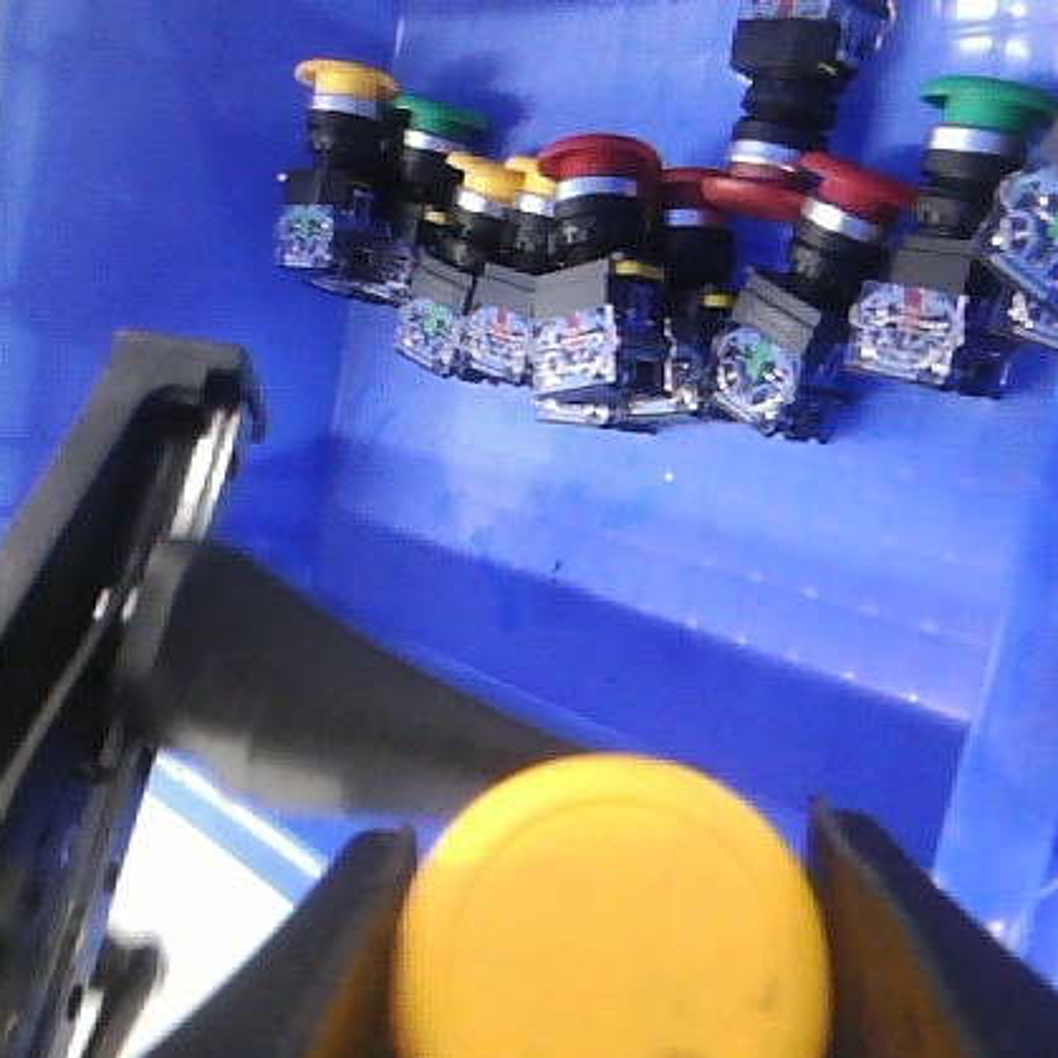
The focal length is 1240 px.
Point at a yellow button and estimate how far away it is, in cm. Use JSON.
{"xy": [614, 1003], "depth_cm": 9.5}
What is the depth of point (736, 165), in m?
0.370
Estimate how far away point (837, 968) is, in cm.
10.2
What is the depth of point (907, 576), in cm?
35.5
